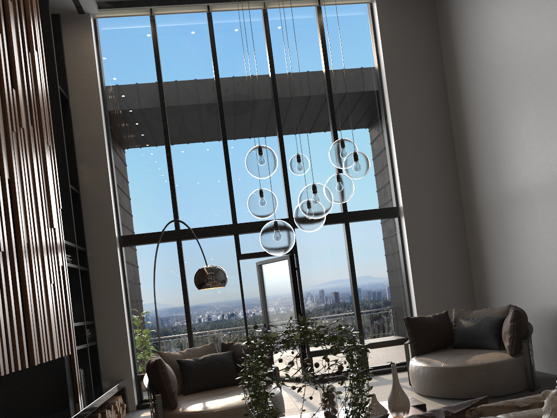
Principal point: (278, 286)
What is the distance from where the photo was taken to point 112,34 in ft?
23.6

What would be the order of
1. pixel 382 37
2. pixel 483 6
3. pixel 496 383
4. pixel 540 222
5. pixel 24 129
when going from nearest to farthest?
pixel 24 129 → pixel 496 383 → pixel 540 222 → pixel 483 6 → pixel 382 37

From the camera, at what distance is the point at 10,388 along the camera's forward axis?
453 centimetres

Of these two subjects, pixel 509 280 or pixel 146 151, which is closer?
pixel 509 280

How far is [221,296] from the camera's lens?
7.20m

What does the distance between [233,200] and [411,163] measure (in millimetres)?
2791

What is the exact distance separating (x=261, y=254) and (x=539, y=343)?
3911 millimetres

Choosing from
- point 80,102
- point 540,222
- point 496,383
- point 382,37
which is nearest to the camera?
point 496,383

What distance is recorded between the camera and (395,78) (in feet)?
24.1

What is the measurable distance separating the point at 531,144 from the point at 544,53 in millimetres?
972

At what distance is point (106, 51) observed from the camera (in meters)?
7.16

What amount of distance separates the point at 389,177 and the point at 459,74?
69.0 inches

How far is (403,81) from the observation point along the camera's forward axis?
736 centimetres

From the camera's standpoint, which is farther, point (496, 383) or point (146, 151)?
point (146, 151)

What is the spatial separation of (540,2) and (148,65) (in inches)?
207

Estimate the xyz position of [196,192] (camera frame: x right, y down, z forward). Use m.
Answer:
(-1.25, -1.43, 7.22)

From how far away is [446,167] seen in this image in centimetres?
738

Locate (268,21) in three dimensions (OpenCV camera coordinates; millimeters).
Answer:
(-155, -4082, 7337)

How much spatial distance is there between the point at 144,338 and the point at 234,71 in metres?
4.31

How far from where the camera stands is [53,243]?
4.95 metres

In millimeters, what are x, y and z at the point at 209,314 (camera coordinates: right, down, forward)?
(-1036, 426, 7171)

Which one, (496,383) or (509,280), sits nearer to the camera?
(496,383)

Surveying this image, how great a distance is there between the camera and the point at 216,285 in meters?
4.40
